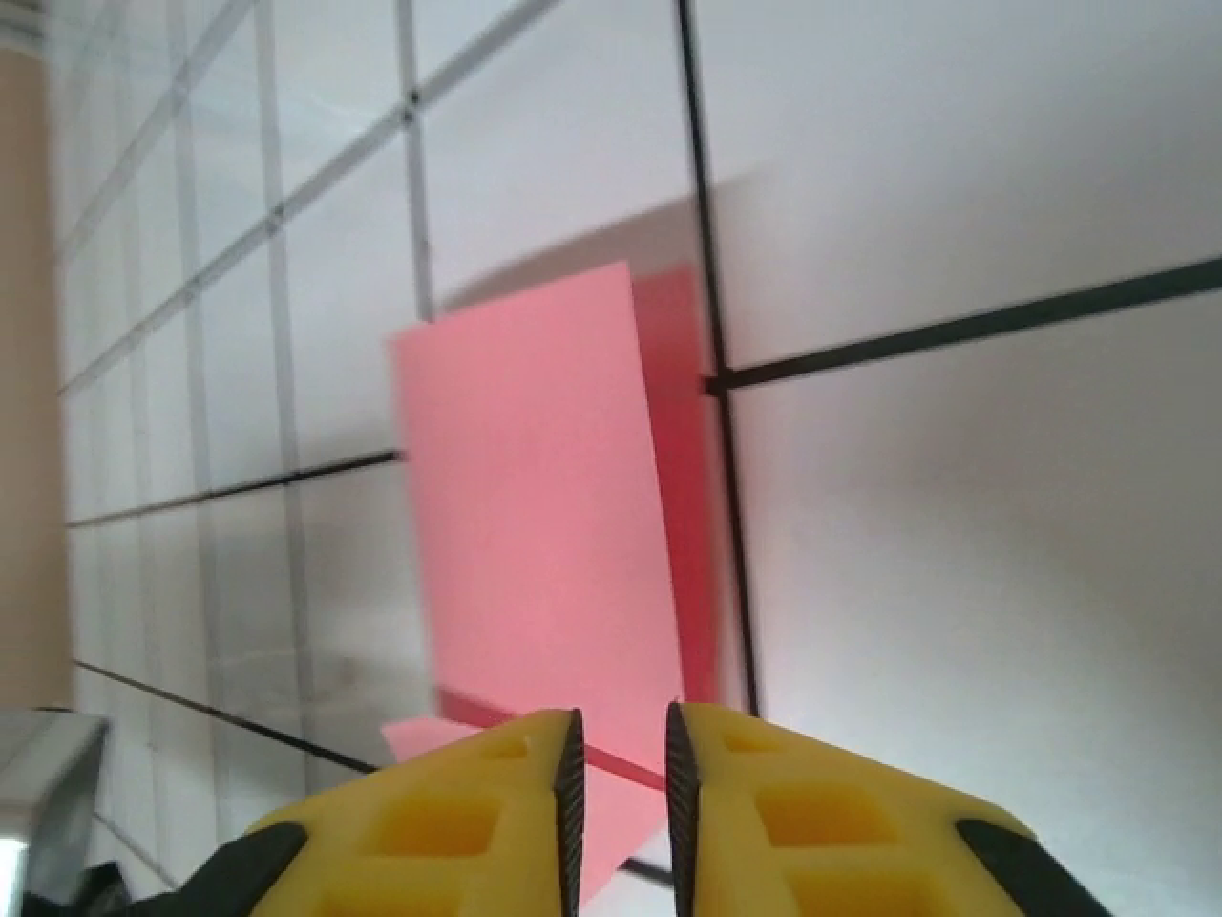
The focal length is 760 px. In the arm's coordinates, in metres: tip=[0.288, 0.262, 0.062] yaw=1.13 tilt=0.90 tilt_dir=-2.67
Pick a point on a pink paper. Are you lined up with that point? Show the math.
Pink paper: pixel (524, 405)
Spot straight below the gripper: (836, 670)
Offset right in the picture ≈ -0.074 m
Offset up in the picture ≈ 0.052 m
Picture right, in the arm's axes = (cos(yaw), sin(yaw)) = (cos(1.13), sin(1.13)) = (0.427, 0.904)
Picture up, in the arm's axes = (-sin(yaw), cos(yaw)) = (-0.904, 0.427)
Move = offset right * picture right + offset up * picture up = -0.074 * (0.427, 0.904) + 0.052 * (-0.904, 0.427) = (-0.079, -0.045) m
New position = tip + move = (0.288, 0.262) + (-0.079, -0.045) = (0.209, 0.217) m
Distance to move = sqrt((-0.079)^2 + (-0.045)^2) = 0.091 m
Lined up (within 0.02 m)? 0.091 >= 0.02, so no
